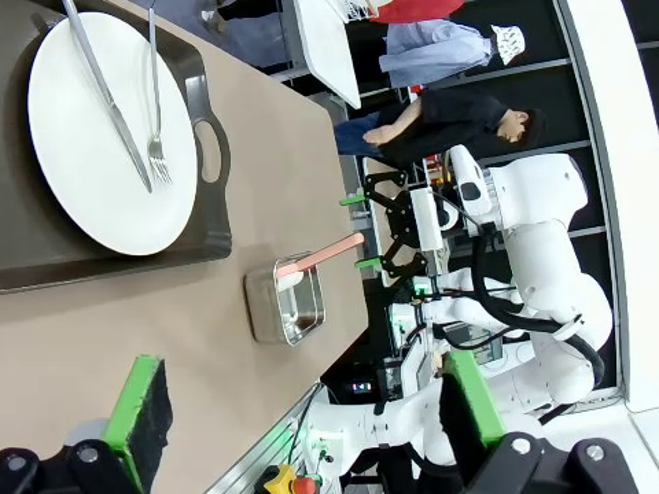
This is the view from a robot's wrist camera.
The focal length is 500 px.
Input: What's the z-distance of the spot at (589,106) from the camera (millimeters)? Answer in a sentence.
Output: The spot at (589,106) lies at roughly 3396 millimeters from the camera.
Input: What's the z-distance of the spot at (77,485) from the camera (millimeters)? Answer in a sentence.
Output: The spot at (77,485) lies at roughly 99 millimeters from the camera.
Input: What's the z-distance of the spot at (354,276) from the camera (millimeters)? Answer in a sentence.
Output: The spot at (354,276) lies at roughly 1279 millimeters from the camera.
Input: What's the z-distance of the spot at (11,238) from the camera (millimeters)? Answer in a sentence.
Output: The spot at (11,238) lies at roughly 342 millimeters from the camera.
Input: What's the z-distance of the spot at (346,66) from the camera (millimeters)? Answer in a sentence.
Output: The spot at (346,66) lies at roughly 1652 millimeters from the camera.
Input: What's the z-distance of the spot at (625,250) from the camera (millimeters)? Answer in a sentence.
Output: The spot at (625,250) lies at roughly 3286 millimeters from the camera.
